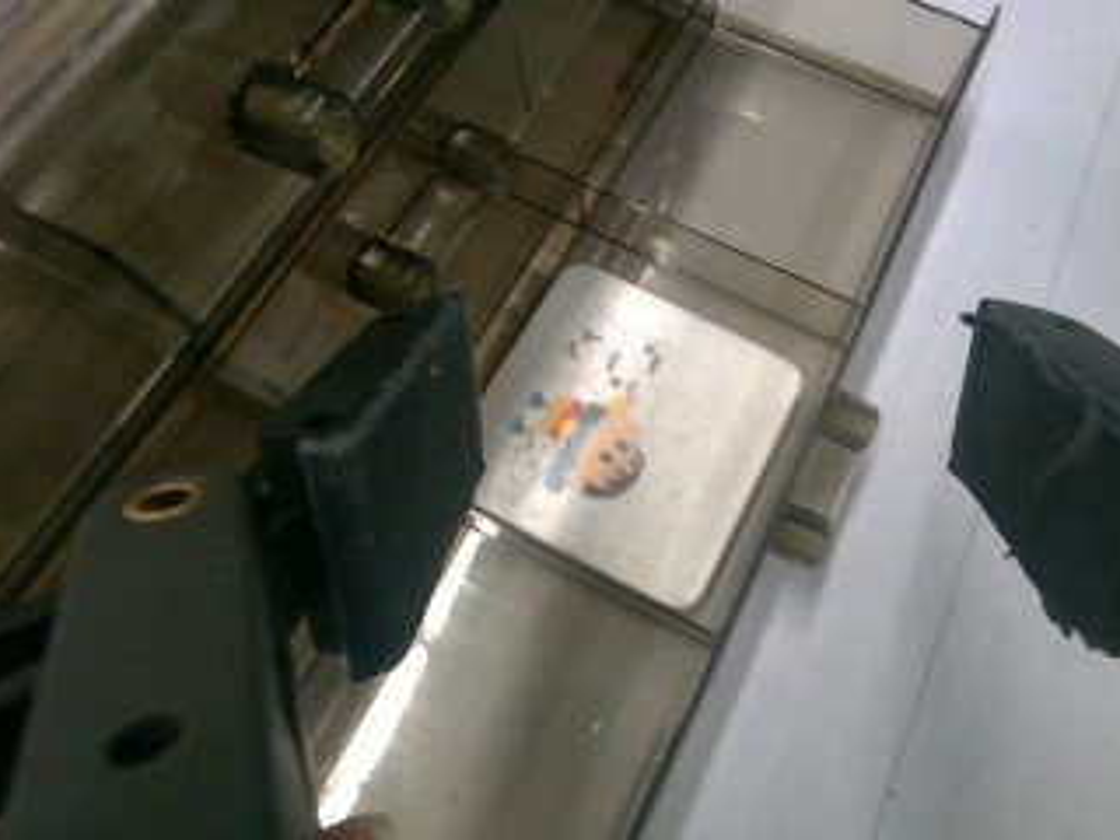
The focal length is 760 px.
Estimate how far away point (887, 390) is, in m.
0.168
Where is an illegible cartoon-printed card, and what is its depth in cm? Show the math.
Position in the image: (638, 400)
Endpoints: (501, 370), (746, 492)
Apparent size = √((746 − 501)² + (492 − 370)²) = 274 px
Physical size ≈ 5.6 cm
Depth = focal length × physical size / apparent size = 760 × 5.6 / 274 = 15.5 cm
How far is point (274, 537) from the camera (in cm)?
7.2
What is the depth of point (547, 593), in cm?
14.9
